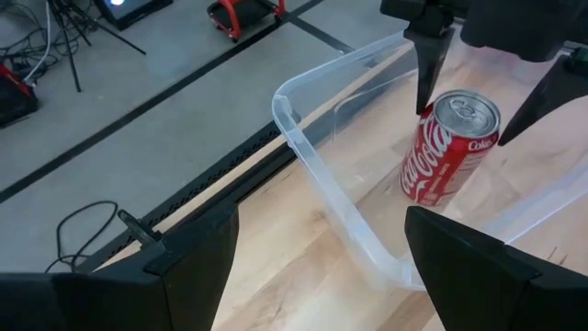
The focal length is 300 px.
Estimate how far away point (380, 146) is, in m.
0.39
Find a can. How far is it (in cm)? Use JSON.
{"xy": [456, 134], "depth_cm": 23.8}
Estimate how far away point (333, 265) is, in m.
0.31
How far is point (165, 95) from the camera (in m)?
1.69
